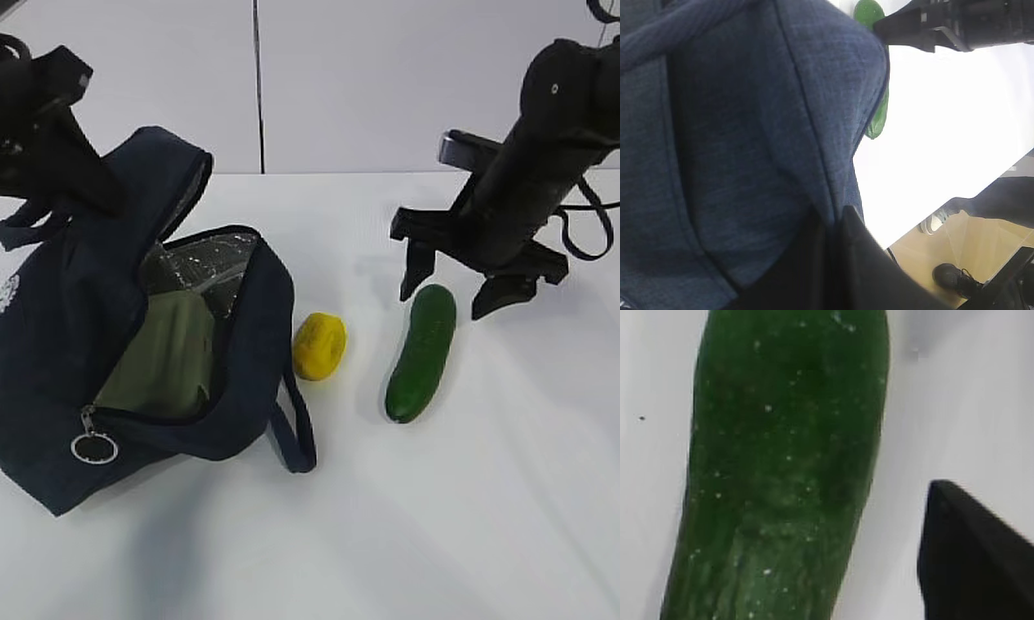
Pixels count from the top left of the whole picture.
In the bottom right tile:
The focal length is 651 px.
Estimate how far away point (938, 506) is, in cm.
10.6
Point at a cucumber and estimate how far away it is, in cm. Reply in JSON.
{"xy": [781, 495], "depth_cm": 13.5}
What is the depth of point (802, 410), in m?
0.130
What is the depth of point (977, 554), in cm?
9.3
